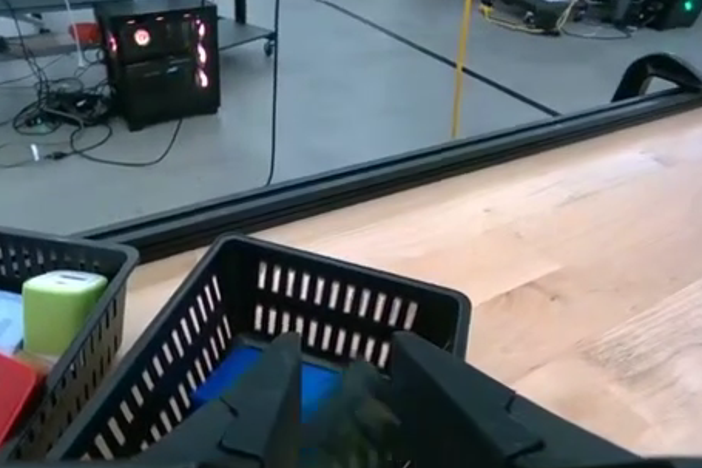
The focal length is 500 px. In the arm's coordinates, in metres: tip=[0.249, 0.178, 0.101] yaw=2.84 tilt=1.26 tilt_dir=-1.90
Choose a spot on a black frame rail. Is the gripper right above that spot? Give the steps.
Black frame rail: pixel (417, 164)
Spot straight below the gripper: below the image
Offset right in the image ≈ 0.084 m
Offset up in the image ≈ 0.253 m
Image right, in the arm's axes = (cos(yaw), sin(yaw)) = (cos(2.84), sin(2.84)) = (-0.955, 0.297)
Image up, in the arm's axes = (-sin(yaw), cos(yaw)) = (-0.297, -0.955)
Move = offset right × image right + offset up × image up = 0.084 × (-0.955, 0.297) + 0.253 × (-0.297, -0.955) = (-0.155, -0.217) m
Goal = tip + move = (0.249, 0.178) + (-0.155, -0.217) = (0.094, -0.039) m
Length of the move = √((-0.155)² + (-0.217)²) = 0.267 m
Lined up (within 0.02 m)? 0.267 ≥ 0.02, so no
